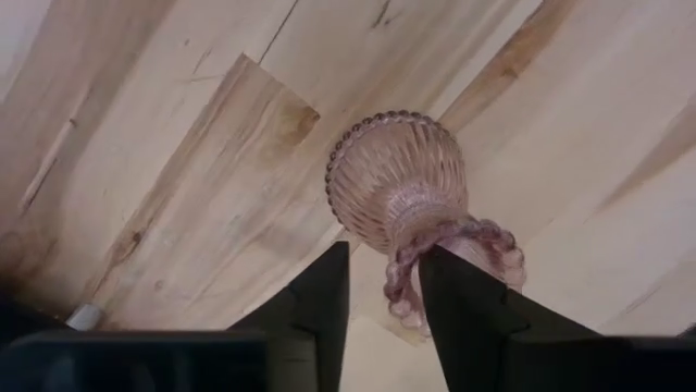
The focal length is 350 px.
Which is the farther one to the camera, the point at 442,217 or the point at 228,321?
the point at 228,321

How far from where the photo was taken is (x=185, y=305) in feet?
0.66

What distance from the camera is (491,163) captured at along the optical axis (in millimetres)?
187

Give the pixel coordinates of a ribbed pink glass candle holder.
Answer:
(398, 185)

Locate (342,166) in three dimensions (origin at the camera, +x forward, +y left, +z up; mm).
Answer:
(166, 4, 16)

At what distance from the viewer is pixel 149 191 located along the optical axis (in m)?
0.17

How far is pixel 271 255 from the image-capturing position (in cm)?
19.5

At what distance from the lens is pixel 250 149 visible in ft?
0.56

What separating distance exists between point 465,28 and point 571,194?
11.1cm

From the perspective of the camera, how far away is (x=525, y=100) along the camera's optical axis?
0.578 ft

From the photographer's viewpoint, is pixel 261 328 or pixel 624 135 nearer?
pixel 261 328

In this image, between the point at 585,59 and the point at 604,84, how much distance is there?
0.02m

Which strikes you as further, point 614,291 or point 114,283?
point 614,291

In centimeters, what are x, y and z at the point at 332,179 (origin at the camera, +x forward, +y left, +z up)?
(17.3, 0.9, 1.0)

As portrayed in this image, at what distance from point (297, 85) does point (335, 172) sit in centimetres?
4.4

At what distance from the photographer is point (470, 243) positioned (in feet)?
0.31

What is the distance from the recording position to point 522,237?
20.6 centimetres

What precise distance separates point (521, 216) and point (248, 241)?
0.505ft
